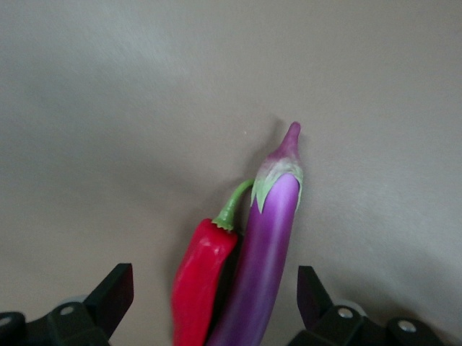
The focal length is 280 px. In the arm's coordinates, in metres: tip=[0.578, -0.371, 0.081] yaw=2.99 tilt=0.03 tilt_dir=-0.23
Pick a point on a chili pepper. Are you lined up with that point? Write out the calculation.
Chili pepper: pixel (198, 278)
Spot straight below the gripper: (221, 255)
Gap right in the picture ≈ -0.018 m
Gap up in the picture ≈ -0.018 m
Picture right, in the arm's axes = (cos(yaw), sin(yaw)) = (cos(2.99), sin(2.99)) = (-0.989, 0.151)
Picture up, in the arm's axes = (-sin(yaw), cos(yaw)) = (-0.151, -0.989)
Move = gap right * picture right + gap up * picture up = -0.018 * (-0.989, 0.151) + (-0.018) * (-0.151, -0.989) = (0.021, 0.015) m
Target = tip + move = (0.578, -0.371) + (0.021, 0.015) = (0.599, -0.356) m
Distance to move = sqrt(0.021^2 + 0.015^2) = 0.026 m
Lined up (within 0.02 m)? 0.026 >= 0.02, so no
